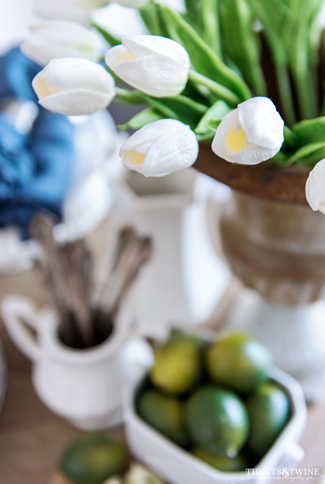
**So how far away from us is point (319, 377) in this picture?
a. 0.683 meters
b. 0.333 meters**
a. 0.683 meters

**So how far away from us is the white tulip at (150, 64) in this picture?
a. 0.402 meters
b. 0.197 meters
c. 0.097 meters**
a. 0.402 meters

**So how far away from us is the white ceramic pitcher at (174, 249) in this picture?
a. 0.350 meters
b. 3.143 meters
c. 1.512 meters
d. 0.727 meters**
d. 0.727 meters

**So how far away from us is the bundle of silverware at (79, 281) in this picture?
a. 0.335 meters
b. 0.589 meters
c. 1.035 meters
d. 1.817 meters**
b. 0.589 meters

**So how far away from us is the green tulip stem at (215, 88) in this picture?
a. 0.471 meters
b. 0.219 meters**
a. 0.471 meters

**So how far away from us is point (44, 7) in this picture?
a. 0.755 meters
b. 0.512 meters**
b. 0.512 meters

